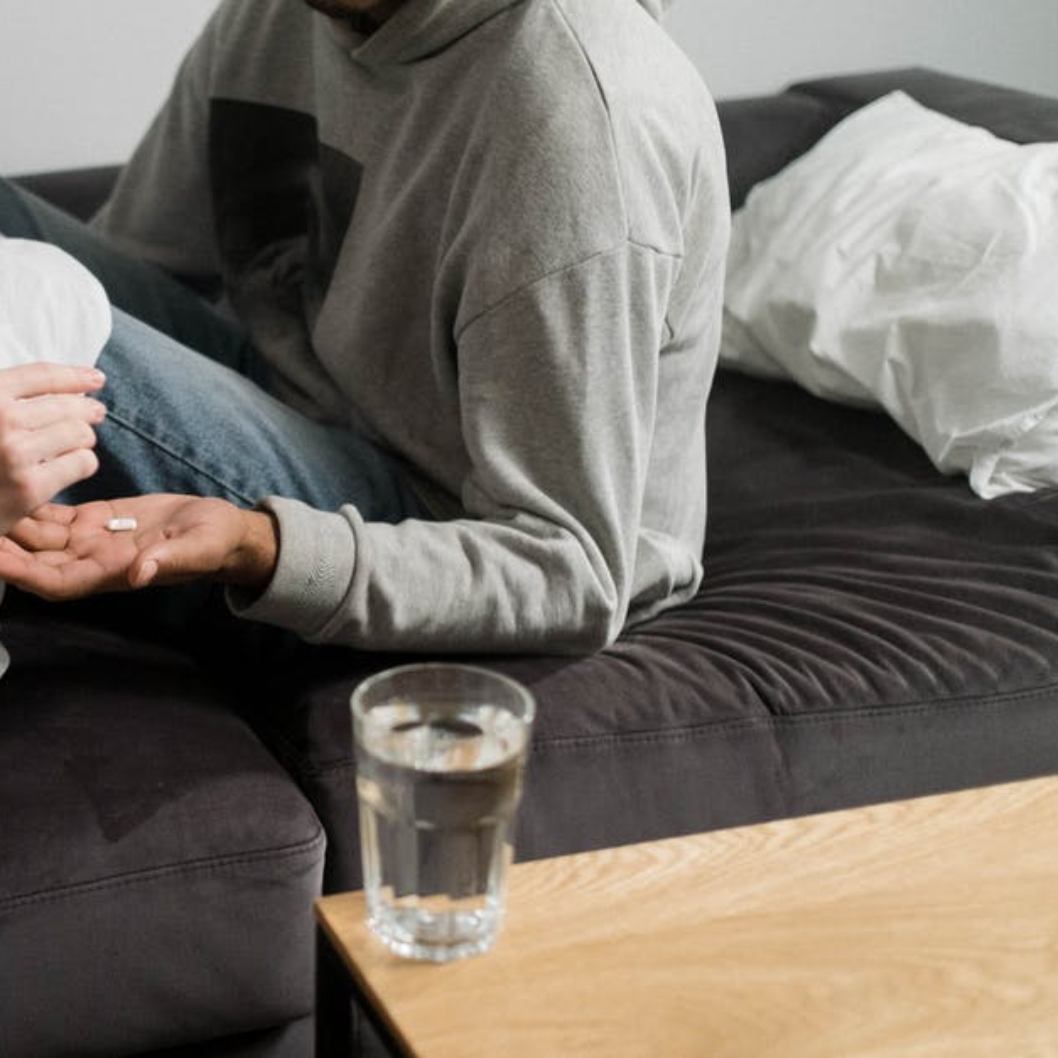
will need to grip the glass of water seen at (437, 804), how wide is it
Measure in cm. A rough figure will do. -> 7
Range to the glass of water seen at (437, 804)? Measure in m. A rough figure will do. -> 1.14
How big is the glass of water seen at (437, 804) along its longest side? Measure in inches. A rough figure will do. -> 5
